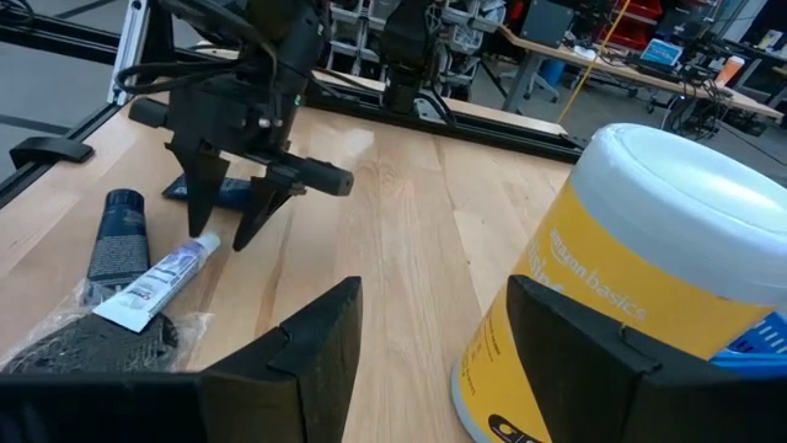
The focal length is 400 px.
Lateral offset, tool tip to the white tube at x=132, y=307? [cm]
=> 19.5 left
Work out how far the gripper fingertips are from the tall yellow wipes canister. [cm] Number only.
=> 10.8
In this wrist-cam shot, is the pale lid at x=684, y=203 right of the fingers? (yes/no)
=> Yes
